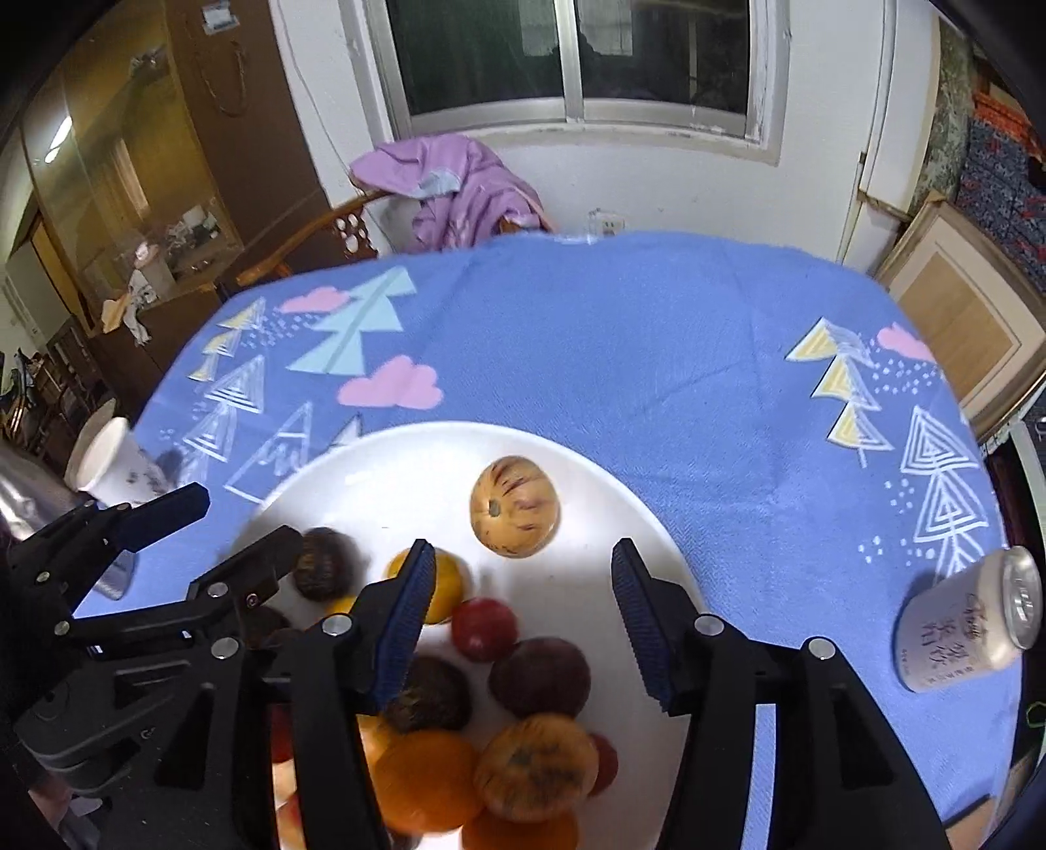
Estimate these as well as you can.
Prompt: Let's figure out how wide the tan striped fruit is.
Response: 4.4 cm.

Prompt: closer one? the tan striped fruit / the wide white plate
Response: The tan striped fruit.

